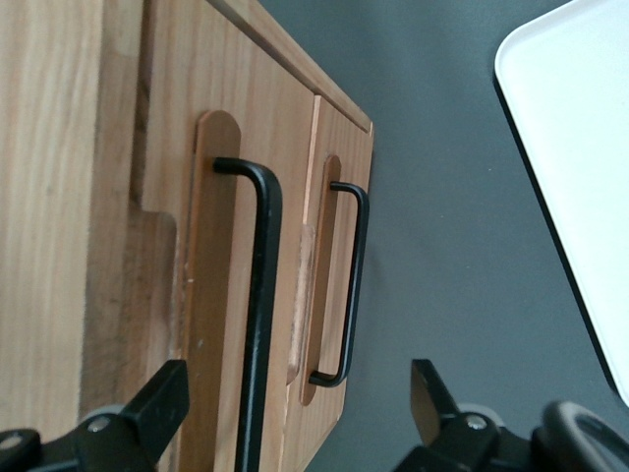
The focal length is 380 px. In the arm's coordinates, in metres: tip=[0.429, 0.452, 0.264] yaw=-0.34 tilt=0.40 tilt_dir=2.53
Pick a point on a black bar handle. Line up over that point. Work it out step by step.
Black bar handle: at (321, 379)
Spot straight below the gripper: (410, 276)
Gap right in the picture ≈ -0.052 m
Gap up in the picture ≈ -0.070 m
Picture right, in the arm's axes = (cos(yaw), sin(yaw)) = (cos(-0.34), sin(-0.34)) = (0.943, -0.333)
Picture up, in the arm's axes = (-sin(yaw), cos(yaw)) = (0.333, 0.943)
Move = gap right × picture right + gap up × picture up = -0.052 × (0.943, -0.333) + (-0.070) × (0.333, 0.943) = (-0.072, -0.049) m
New position = tip + move = (0.429, 0.452) + (-0.072, -0.049) = (0.357, 0.403) m
Length of the move = √((-0.072)² + (-0.049)²) = 0.087 m
Already lined up (within 0.02 m)? 0.087 ≥ 0.02, so no
